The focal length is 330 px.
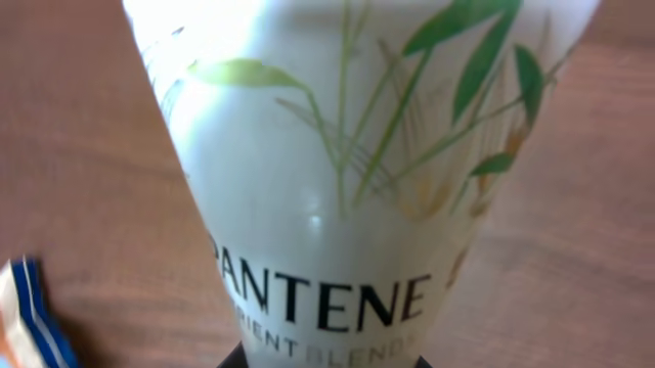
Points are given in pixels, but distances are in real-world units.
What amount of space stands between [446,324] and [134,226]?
0.23 meters

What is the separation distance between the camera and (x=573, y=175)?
0.724ft

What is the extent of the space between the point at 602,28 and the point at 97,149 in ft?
1.29

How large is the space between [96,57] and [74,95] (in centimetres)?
3.8

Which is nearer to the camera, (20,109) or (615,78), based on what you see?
(615,78)

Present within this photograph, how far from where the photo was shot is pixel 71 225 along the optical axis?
0.26m

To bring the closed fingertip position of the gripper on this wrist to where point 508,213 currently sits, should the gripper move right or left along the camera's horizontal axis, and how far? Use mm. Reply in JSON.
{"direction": "right", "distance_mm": 123}

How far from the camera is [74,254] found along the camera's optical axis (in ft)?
0.83

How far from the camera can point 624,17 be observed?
0.764 ft

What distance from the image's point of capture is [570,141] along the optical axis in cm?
22.5

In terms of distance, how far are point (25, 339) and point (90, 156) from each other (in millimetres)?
135

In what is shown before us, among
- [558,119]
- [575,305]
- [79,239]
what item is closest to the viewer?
[575,305]

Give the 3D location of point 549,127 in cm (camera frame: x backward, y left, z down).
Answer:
(-22.8, -15.6, -3.8)

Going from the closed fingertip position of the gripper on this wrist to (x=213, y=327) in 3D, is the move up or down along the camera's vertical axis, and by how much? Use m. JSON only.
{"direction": "down", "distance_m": 0.067}

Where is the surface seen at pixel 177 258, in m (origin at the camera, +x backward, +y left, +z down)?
(-0.243, 0.108, 0.056)

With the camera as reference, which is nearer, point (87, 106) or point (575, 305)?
point (575, 305)

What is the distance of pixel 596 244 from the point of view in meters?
0.21

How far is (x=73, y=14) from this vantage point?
29.5cm

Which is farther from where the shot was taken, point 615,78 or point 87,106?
point 87,106

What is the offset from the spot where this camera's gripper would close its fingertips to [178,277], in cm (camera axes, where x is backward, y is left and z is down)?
(-14.6, 10.6, 3.4)

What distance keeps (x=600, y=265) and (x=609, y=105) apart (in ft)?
0.36

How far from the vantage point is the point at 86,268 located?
0.25m

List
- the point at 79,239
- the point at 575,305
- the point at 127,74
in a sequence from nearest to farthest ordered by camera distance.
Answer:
the point at 575,305, the point at 79,239, the point at 127,74

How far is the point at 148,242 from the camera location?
0.814 ft

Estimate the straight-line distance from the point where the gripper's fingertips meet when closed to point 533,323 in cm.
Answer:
18.2

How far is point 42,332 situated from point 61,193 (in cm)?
10.3

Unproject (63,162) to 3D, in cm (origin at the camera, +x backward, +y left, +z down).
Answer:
(-26.9, 21.4, -1.7)
